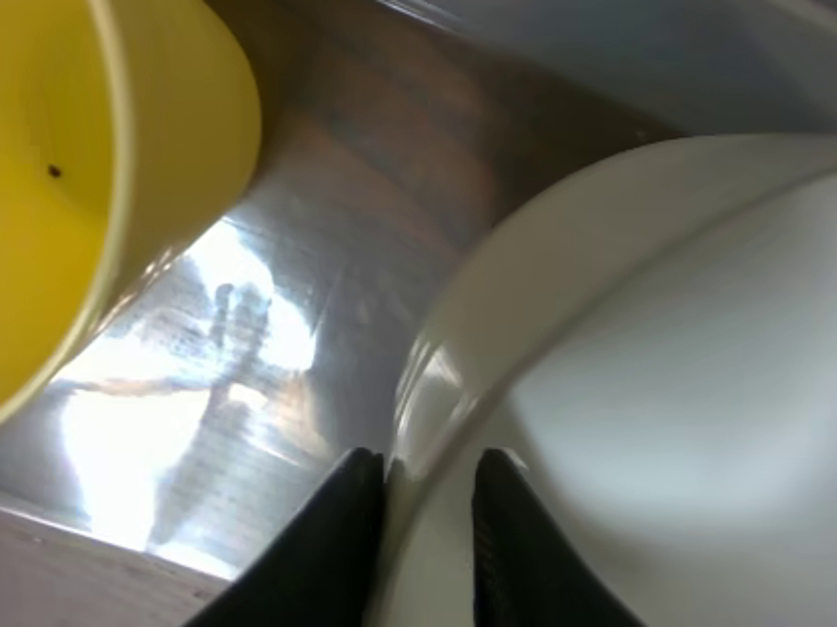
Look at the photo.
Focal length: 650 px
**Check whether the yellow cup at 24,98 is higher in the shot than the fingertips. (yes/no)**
yes

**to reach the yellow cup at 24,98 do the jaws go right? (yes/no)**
no

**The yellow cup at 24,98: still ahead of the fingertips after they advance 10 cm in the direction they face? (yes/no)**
no

